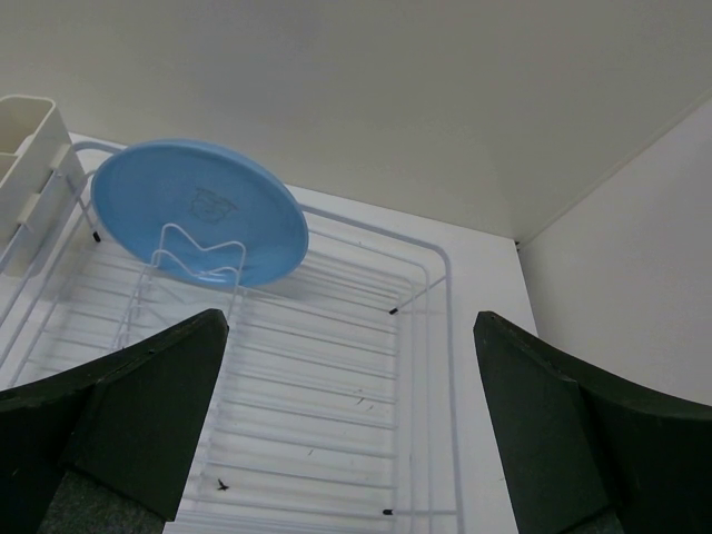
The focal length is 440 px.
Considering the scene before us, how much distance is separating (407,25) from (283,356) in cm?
36.7

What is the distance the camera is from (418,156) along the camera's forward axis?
0.575 meters

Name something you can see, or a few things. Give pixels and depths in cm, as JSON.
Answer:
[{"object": "dish rack", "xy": [334, 423], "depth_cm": 47.3}, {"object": "blue plate", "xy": [200, 211], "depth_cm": 40.8}]

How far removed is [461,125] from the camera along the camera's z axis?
1.745ft

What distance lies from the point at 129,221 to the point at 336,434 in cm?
30.0

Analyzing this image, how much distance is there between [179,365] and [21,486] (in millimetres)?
51

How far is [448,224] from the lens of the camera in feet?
2.303

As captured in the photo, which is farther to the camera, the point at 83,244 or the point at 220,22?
the point at 83,244

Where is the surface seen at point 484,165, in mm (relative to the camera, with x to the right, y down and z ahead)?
(162, -134, 594)

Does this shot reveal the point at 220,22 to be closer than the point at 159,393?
No

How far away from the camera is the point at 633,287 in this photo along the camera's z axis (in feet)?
1.841

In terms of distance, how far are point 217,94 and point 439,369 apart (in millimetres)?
423

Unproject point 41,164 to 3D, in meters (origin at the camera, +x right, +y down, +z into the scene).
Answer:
(-0.267, -0.082, 0.356)

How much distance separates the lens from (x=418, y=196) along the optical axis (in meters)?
0.646

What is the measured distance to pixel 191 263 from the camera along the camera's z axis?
0.455 meters

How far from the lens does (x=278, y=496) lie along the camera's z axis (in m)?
0.416

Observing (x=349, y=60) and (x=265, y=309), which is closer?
(x=349, y=60)

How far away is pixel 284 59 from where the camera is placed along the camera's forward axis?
1.477 feet
